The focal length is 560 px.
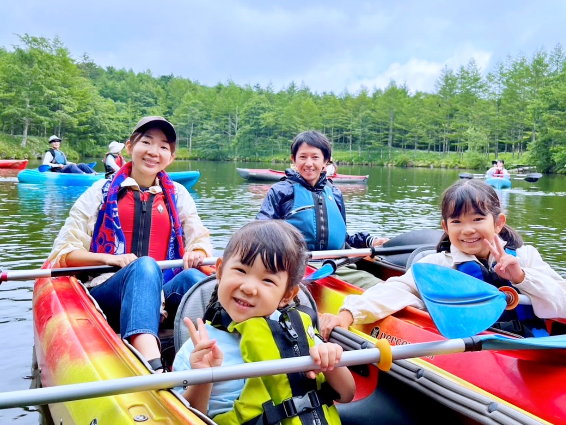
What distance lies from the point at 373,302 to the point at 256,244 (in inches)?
53.7

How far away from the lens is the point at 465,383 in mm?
2254

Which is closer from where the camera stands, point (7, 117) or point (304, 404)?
point (304, 404)

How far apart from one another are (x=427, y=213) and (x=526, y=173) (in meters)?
26.0

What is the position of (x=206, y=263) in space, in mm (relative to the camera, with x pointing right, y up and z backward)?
(-476, -321, -3554)

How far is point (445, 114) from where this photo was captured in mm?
51528

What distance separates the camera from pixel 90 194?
132 inches

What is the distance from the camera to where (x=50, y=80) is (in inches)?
1646

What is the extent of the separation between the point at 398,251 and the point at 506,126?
147 ft

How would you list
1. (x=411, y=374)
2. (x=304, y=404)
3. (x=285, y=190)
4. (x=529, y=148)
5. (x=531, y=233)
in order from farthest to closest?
(x=529, y=148) → (x=531, y=233) → (x=285, y=190) → (x=411, y=374) → (x=304, y=404)

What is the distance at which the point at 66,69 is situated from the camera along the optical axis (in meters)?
44.2

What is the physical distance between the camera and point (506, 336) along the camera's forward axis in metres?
2.57

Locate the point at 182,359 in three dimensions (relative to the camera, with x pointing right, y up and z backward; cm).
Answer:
(-34, -50, -191)

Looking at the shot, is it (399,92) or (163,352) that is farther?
(399,92)

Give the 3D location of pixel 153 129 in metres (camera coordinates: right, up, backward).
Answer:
(-0.77, 0.49, -3.37)

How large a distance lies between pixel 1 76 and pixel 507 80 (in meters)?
39.8

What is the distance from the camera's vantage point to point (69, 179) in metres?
16.5

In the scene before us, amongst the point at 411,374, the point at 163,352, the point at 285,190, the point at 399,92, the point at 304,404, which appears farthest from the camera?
the point at 399,92

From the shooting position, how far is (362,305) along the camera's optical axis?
9.61 feet

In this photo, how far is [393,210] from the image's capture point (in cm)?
1386

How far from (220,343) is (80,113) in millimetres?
45889

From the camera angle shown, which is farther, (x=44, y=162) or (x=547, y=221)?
(x=44, y=162)

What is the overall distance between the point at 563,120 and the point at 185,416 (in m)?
41.0
